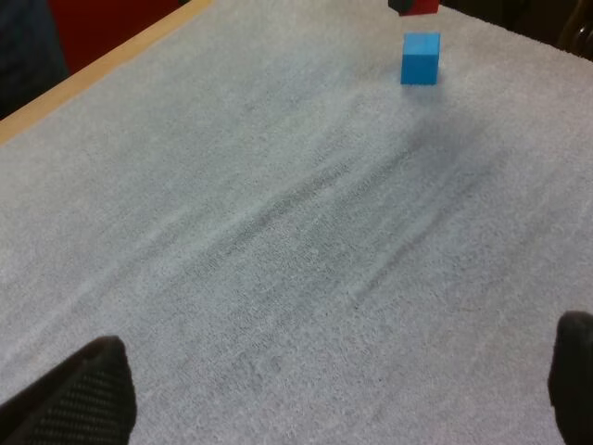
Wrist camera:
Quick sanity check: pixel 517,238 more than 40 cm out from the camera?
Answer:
Yes.
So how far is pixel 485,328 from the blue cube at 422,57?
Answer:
30.7 cm.
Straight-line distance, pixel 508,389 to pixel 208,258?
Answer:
27.3 cm.
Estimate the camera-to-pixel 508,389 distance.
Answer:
41.6 cm.
